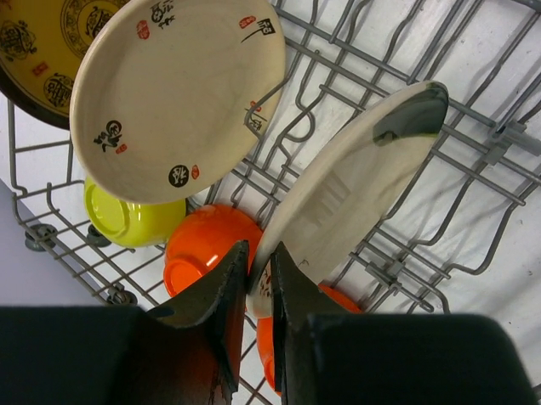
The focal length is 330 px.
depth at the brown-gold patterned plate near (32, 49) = 21.0 centimetres
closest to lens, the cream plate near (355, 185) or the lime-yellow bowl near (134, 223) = the cream plate
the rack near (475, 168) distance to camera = 20.8 centimetres
